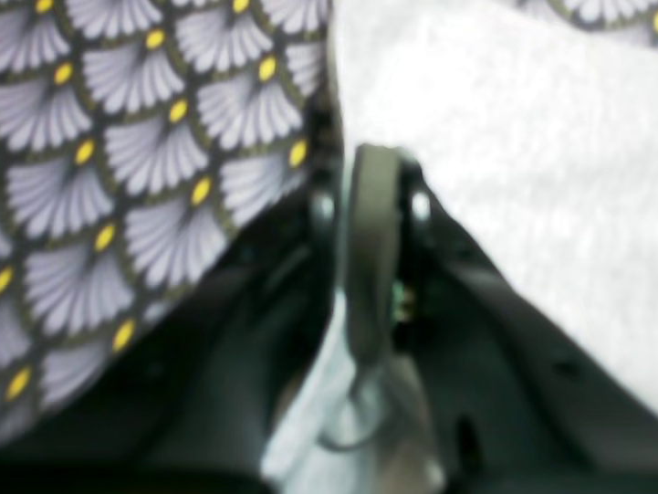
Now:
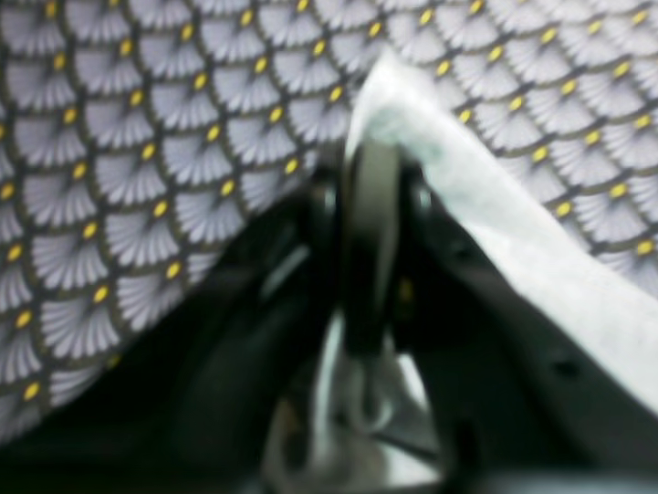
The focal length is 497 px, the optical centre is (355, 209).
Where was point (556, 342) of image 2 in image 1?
on the gripper
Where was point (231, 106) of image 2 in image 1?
out of view
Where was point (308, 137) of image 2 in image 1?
hidden
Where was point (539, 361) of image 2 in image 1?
on the gripper
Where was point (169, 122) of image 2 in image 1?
out of view
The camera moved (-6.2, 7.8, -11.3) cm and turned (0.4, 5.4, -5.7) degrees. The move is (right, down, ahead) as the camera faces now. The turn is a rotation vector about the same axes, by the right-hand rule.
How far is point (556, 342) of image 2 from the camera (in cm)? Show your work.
In image 1: it moves with the camera, so can't triangulate
Depth by eye ≈ 6.8 cm
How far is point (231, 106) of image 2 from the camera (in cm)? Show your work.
In image 1: out of view, so can't triangulate
Depth by eye ≈ 22.7 cm
